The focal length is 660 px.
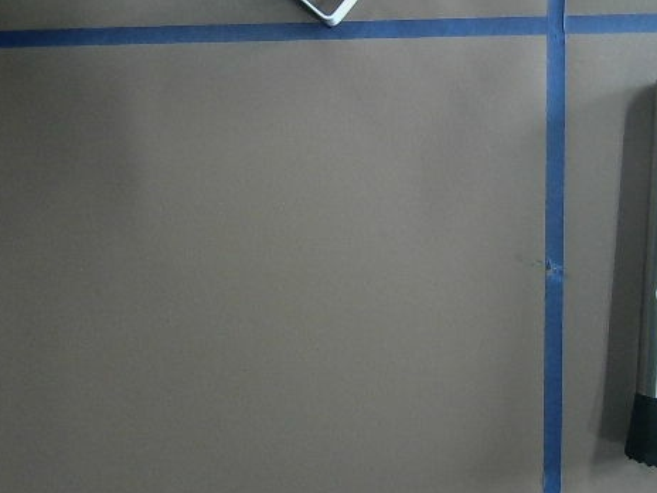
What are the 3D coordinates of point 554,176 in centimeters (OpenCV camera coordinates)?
(12.5, -3.9, 35.7)

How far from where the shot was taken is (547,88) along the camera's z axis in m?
0.355

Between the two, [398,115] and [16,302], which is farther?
[16,302]

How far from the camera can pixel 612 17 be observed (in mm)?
348

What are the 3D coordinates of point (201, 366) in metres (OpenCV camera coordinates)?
(-0.073, 0.070, 0.391)

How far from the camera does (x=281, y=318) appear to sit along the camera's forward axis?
0.383 metres

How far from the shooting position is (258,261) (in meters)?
0.383

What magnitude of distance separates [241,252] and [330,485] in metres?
0.144

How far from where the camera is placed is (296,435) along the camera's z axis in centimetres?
38.4

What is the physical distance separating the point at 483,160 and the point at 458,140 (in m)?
0.018

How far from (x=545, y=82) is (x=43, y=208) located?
299 millimetres

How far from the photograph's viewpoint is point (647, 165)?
348mm

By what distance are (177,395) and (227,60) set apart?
19.7cm

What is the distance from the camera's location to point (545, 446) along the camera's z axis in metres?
0.364

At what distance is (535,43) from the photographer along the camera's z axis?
0.355 metres

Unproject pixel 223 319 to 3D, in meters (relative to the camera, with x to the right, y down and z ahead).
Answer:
(-0.061, 0.042, 0.388)

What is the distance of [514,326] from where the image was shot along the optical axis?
1.193ft

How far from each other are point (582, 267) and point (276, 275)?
0.172 metres

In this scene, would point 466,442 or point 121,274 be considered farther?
point 121,274

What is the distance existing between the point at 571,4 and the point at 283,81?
0.164 meters

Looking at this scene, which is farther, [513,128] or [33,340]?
[33,340]
